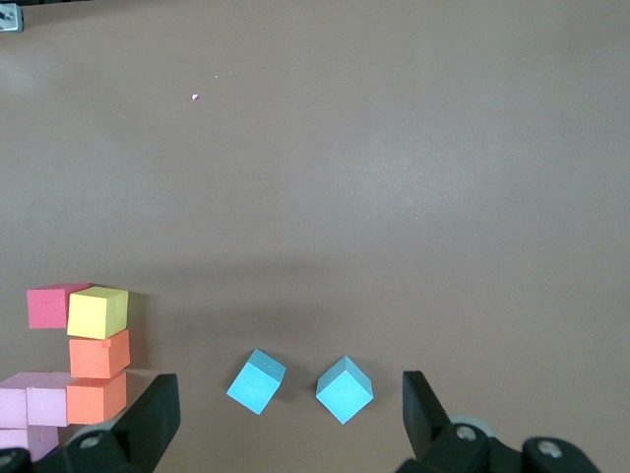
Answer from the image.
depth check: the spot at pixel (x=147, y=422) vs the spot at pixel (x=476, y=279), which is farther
The spot at pixel (x=476, y=279).
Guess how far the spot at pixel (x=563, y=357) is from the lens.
Around 23.0 inches.
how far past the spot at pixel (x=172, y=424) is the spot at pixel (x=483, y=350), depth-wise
Around 17.7 inches.
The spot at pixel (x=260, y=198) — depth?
Around 23.6 inches.
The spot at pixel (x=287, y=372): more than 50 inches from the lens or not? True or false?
False.
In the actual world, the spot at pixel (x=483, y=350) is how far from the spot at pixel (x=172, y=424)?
Around 22.0 inches.
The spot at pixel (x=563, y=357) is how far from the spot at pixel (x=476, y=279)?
Around 7.2 inches.
